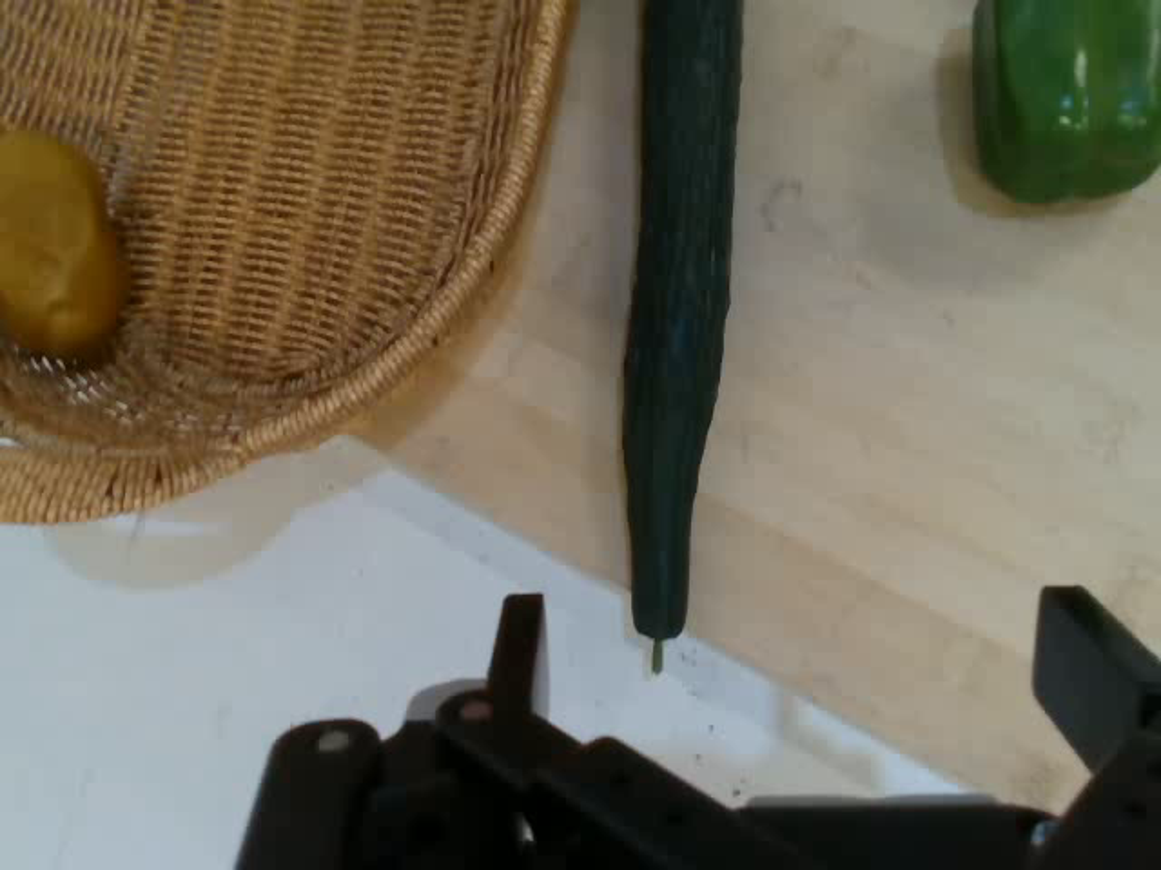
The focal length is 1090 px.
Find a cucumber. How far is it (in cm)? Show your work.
Position in the image: (692, 64)
Endpoints: (628, 331), (722, 336)
Size in the image = √((722 − 628)² + (336 − 331)²) = 94 px
Actual size ≈ 3.4 cm
Depth = focal length × actual size / size in the image = 1090 × 3.4 / 94 = 39.4 cm
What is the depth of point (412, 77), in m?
0.47
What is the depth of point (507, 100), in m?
0.46
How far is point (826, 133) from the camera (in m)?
0.43
